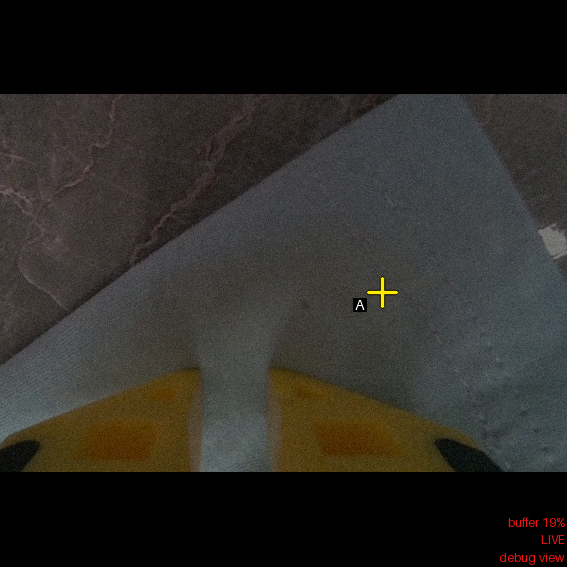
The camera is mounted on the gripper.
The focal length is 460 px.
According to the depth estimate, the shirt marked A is 8.0 cm from the camera.
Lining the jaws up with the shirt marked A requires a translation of 2.6 cm to the right and 2.6 cm up.
